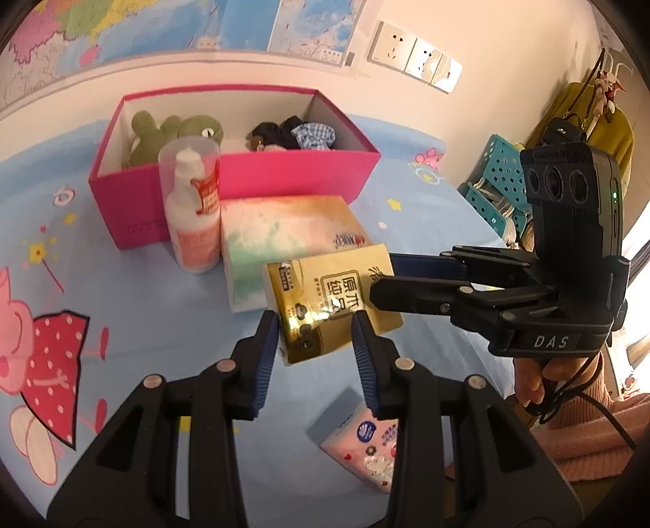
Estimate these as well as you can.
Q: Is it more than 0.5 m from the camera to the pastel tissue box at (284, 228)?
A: No
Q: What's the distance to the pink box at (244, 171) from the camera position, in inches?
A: Approx. 7.7 in
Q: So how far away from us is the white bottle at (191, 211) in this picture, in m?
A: Approx. 0.152 m
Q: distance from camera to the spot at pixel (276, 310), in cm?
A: Approx. 11.8 cm
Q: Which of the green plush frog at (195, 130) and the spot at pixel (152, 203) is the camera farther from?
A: The green plush frog at (195, 130)
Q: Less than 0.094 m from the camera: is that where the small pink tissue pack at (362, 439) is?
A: No
